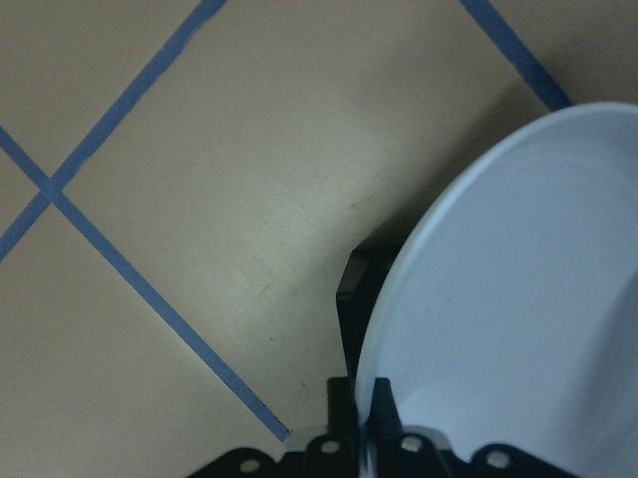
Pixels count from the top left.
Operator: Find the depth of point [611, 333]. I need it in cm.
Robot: 20.9 cm
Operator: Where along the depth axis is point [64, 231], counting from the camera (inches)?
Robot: 10.9 in
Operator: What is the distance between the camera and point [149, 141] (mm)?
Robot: 257 mm
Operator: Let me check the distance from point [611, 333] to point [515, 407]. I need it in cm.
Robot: 5.6 cm
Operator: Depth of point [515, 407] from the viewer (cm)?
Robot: 20.6 cm
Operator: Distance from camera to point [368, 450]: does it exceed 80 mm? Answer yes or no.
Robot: yes
